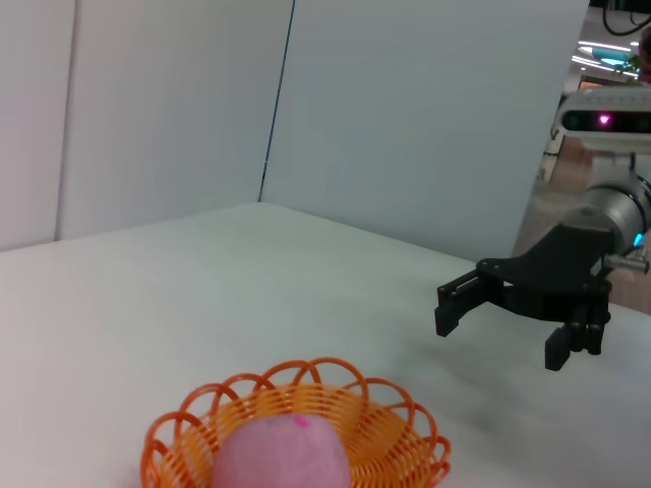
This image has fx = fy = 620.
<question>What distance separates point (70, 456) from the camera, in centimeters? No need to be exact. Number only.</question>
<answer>31</answer>
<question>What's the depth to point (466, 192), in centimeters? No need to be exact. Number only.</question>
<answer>81</answer>
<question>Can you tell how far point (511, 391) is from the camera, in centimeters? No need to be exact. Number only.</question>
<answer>47</answer>
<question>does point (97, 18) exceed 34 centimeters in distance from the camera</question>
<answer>yes</answer>
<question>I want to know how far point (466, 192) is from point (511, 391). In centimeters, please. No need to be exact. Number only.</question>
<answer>40</answer>
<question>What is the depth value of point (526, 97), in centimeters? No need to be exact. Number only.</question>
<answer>77</answer>
